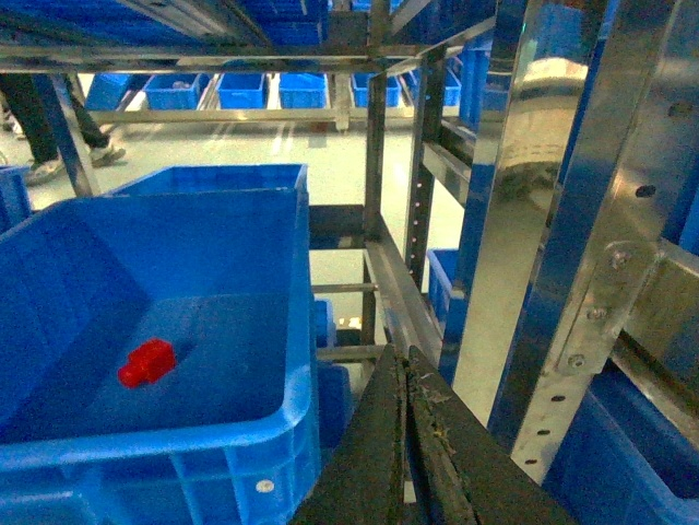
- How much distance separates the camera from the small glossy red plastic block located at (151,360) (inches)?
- 19.5 in
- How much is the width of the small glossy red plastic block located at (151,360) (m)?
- 0.043 m
